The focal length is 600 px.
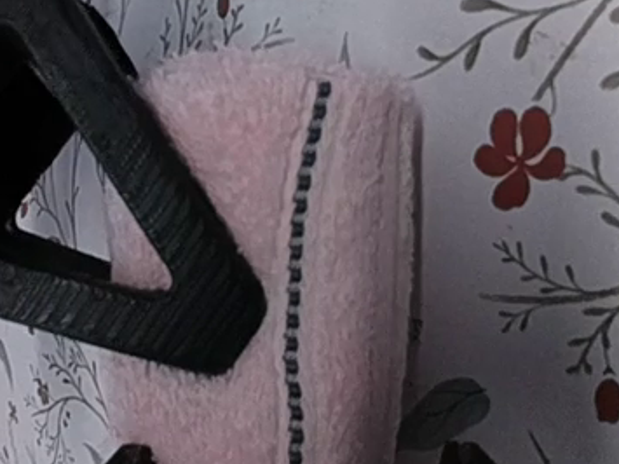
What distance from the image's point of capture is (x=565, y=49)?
9.8 centimetres

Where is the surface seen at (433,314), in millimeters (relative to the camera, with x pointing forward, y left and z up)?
(120, -25, -17)

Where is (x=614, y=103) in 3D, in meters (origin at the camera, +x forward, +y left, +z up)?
(0.094, -0.054, 0.021)

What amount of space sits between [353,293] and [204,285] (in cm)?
2.3

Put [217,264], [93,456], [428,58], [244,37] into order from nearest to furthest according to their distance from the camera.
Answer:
1. [217,264]
2. [428,58]
3. [244,37]
4. [93,456]

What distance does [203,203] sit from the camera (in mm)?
92

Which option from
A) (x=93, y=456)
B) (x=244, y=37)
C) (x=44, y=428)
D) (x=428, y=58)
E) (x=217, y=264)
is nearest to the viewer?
(x=217, y=264)

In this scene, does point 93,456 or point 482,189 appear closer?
point 482,189

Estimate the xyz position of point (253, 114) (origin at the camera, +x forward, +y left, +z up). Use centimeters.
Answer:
(9.3, 0.9, 1.9)

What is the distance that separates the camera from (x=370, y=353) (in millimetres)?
92

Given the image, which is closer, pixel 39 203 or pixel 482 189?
pixel 482 189

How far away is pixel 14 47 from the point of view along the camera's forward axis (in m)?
0.084

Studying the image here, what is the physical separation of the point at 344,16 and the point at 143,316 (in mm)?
82

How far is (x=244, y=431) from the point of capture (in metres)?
0.091

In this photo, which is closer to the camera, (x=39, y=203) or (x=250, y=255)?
(x=250, y=255)

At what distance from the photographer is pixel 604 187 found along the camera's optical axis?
0.096 metres

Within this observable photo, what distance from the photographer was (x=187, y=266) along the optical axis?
0.091 m

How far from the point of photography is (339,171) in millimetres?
92

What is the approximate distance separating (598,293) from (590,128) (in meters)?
0.030

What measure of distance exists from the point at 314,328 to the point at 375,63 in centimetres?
6.3

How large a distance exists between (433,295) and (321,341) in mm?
37

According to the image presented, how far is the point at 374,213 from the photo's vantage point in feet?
0.306

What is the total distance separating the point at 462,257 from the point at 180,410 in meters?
0.061
